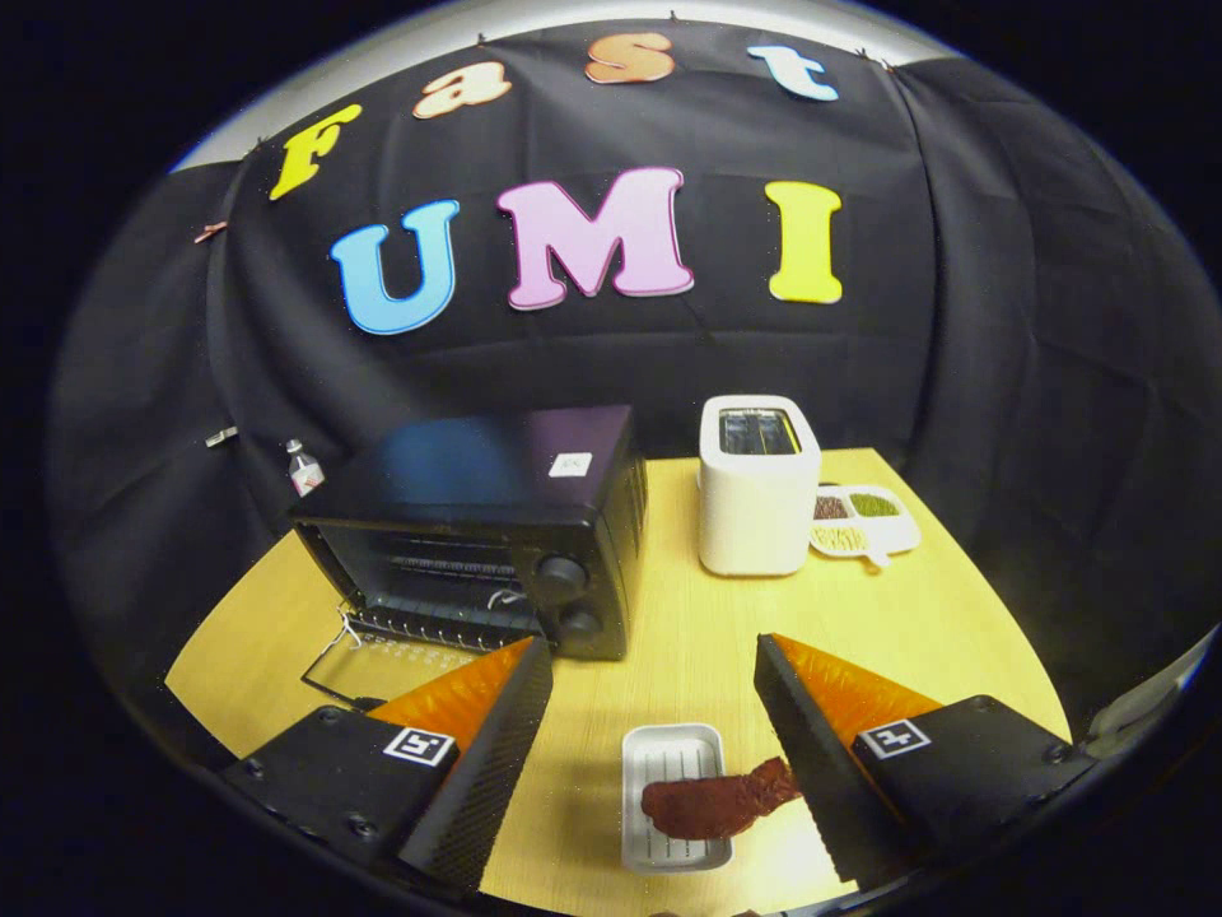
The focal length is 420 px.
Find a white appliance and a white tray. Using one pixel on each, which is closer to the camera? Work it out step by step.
White appliance: pixel (761, 454), depth ≈ 39.0 cm
White tray: pixel (670, 753), depth ≈ 22.9 cm
Compare the depths: 22.9 < 39.0
Closer: white tray
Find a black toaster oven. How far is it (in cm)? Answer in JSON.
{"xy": [472, 530], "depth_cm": 27.1}
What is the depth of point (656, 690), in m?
0.301
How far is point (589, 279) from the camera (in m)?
0.699
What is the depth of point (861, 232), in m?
0.638
